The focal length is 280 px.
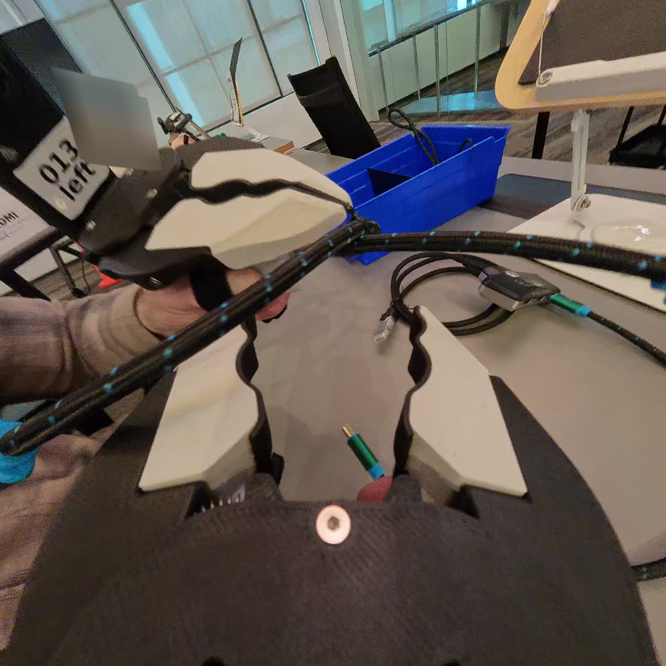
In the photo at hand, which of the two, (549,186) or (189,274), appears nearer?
(189,274)

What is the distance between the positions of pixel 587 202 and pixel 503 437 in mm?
457

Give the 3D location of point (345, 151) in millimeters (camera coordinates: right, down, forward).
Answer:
(61, -873, 1341)

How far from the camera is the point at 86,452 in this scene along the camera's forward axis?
28.1 centimetres

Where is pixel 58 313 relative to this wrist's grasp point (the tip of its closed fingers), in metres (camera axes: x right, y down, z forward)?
(-0.319, -0.007, 0.171)

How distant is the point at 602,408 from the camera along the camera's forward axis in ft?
0.73

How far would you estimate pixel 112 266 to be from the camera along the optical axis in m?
0.14

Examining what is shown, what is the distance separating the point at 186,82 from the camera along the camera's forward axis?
3.79 metres

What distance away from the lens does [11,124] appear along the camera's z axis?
0.388 feet

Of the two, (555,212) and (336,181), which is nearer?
(555,212)

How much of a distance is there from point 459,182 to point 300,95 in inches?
46.64

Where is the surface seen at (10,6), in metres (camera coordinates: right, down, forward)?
(-3.200, -3.248, 2.776)

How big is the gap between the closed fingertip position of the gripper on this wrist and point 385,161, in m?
0.55

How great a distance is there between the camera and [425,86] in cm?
451.4

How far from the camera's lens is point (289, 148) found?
1.68 m

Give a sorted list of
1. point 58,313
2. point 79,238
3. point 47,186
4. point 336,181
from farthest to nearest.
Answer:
point 336,181, point 58,313, point 79,238, point 47,186

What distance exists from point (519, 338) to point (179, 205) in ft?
1.04

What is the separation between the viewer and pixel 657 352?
9.12 inches

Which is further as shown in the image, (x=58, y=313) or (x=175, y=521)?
(x=58, y=313)

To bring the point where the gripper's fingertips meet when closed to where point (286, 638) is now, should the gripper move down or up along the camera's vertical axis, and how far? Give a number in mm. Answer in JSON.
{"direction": "down", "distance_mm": 56}

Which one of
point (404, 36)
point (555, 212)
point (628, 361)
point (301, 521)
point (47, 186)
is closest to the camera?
point (301, 521)

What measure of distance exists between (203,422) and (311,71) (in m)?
1.44

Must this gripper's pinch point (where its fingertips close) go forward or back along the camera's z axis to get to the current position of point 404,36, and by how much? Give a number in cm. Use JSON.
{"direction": "forward", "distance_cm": 366.9}

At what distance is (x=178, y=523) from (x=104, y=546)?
0.01 m

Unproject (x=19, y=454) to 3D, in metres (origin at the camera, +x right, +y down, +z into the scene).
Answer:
(-0.079, 0.031, 0.070)

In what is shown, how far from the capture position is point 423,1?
401.8cm

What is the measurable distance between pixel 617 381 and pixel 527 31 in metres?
0.38
